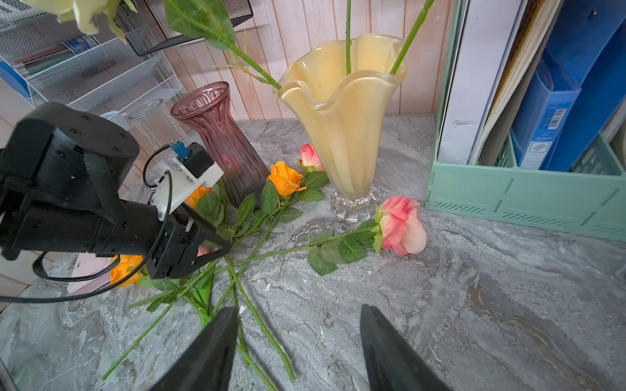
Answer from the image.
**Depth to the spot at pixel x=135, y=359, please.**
13 in

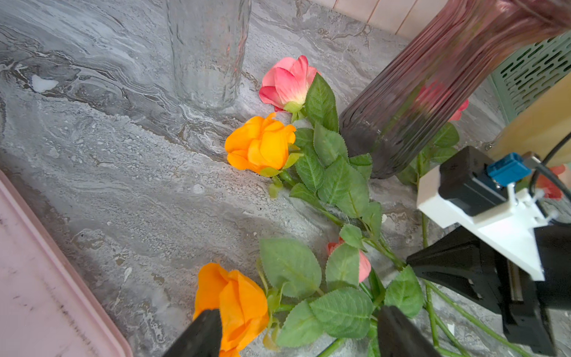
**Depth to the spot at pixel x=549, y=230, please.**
7 in

